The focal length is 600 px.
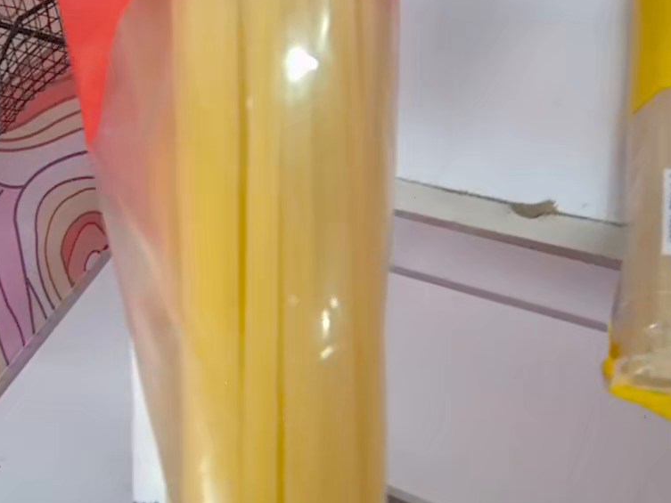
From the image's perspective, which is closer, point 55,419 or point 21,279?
point 55,419

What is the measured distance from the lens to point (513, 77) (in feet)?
0.979

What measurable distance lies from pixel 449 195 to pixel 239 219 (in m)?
0.196

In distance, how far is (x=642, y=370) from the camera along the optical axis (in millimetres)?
168

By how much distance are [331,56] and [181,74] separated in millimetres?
17

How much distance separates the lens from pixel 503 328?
1.823ft

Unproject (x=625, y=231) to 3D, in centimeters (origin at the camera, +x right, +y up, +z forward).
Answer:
(10.5, 0.5, 23.3)

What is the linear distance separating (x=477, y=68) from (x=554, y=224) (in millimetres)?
99

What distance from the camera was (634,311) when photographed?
18.1 centimetres

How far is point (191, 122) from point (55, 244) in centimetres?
74.6

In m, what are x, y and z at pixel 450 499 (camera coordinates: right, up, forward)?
(0.087, -0.179, 0.451)

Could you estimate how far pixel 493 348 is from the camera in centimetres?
54.1

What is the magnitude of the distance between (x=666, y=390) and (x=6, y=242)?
0.682 metres

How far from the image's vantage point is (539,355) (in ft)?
1.756

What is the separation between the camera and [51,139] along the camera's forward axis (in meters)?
0.700

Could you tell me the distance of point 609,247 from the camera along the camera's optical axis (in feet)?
0.781

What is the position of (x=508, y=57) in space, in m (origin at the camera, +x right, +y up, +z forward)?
(0.081, 0.085, 0.310)

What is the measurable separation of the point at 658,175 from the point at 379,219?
183 mm

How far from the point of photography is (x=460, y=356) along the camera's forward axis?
53.7 cm
